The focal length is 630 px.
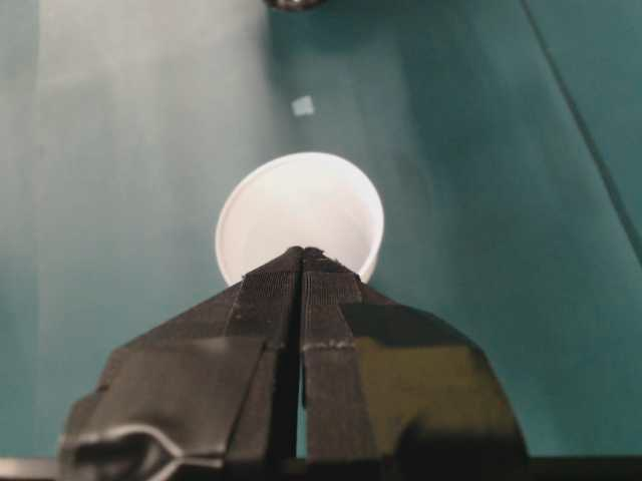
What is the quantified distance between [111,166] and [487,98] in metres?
0.239

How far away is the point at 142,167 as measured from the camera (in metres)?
0.398

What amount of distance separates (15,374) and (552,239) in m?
0.308

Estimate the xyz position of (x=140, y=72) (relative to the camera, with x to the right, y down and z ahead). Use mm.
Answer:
(-133, -137, 432)

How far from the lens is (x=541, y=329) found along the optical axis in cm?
31.2

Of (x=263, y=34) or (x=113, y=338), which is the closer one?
(x=113, y=338)

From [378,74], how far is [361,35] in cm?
3.6

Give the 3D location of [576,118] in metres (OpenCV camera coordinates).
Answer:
(0.138, -0.086, 0.355)

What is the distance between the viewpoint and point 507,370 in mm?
307

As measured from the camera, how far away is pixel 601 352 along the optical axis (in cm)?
30.2

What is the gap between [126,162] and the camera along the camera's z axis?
402mm

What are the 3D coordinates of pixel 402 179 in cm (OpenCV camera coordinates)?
(3.9, -5.2, 36.0)

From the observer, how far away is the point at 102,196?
15.55 inches

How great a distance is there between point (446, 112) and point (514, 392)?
16.9 centimetres

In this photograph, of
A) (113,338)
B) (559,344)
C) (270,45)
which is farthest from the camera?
(270,45)

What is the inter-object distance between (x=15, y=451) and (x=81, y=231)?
13.3cm

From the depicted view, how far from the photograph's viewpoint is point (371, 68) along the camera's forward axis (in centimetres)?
39.6

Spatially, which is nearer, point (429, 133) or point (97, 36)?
point (429, 133)

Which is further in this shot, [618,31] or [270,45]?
[270,45]

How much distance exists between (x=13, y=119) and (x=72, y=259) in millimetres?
132

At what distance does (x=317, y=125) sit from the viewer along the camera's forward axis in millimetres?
386

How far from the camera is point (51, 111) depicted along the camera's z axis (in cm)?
43.3

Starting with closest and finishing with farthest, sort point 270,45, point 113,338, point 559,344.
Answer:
point 559,344
point 113,338
point 270,45
